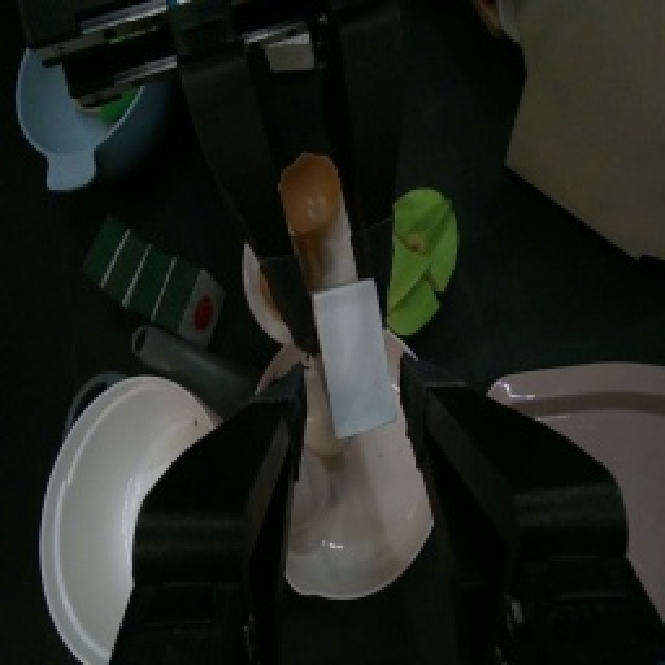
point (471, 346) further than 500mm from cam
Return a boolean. False
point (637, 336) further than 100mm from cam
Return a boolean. True
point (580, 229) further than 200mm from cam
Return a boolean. True
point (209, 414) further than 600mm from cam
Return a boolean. False
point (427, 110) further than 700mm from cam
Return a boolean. False
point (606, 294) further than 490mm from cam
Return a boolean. False
